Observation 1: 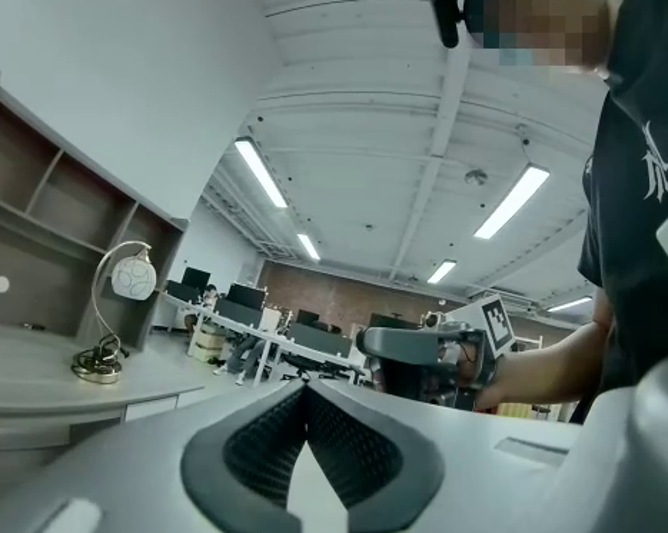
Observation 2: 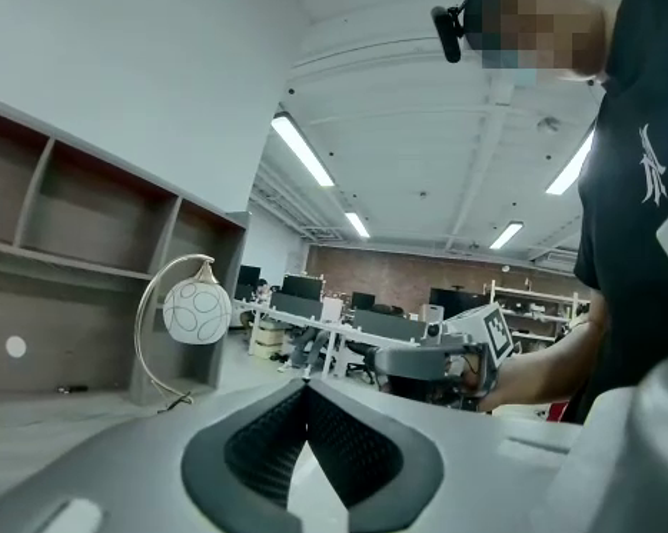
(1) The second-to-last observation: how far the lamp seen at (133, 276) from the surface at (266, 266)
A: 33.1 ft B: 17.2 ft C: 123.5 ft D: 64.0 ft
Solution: B
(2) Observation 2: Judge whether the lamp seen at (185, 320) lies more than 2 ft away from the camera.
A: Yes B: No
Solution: B
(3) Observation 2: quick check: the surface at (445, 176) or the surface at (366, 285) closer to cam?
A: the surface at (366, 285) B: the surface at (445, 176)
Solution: B
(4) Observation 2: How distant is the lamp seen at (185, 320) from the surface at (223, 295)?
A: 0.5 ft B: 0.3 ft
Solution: B
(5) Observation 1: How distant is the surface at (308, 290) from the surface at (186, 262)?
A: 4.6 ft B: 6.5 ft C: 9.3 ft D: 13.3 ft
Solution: C
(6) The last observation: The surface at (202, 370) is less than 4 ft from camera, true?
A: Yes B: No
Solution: A
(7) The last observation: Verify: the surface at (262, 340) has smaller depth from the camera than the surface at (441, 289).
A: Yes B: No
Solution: A
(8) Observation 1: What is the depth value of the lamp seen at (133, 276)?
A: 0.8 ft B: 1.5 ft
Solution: B
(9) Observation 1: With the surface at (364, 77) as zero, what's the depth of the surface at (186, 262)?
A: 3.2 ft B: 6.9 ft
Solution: B
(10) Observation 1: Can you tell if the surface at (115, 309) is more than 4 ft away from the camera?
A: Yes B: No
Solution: B
